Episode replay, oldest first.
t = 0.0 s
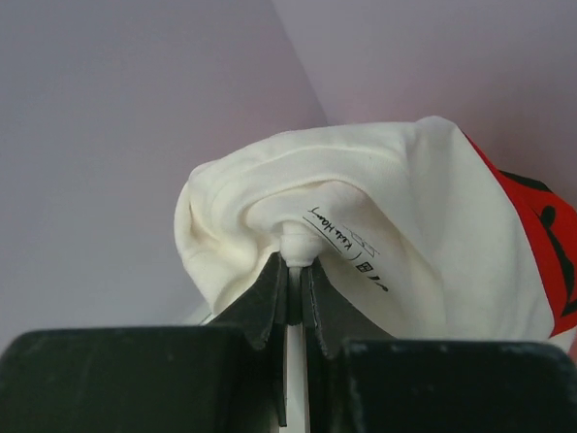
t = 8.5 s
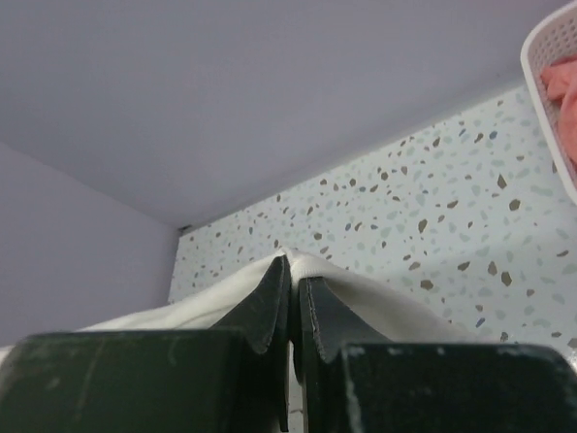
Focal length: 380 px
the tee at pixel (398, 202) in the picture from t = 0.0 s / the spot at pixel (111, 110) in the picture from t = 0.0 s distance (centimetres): 29
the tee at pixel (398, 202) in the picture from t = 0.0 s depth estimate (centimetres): 14
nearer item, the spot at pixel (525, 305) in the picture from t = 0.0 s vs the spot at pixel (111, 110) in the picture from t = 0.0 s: spot at pixel (525, 305) in the picture from t = 0.0 s
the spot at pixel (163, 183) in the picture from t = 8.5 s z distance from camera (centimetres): 95
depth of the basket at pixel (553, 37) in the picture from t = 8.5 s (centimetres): 53
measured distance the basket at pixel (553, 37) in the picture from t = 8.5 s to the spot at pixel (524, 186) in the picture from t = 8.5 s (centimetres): 22
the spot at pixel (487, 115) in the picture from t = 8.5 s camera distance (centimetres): 64
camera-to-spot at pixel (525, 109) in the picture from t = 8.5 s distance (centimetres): 60
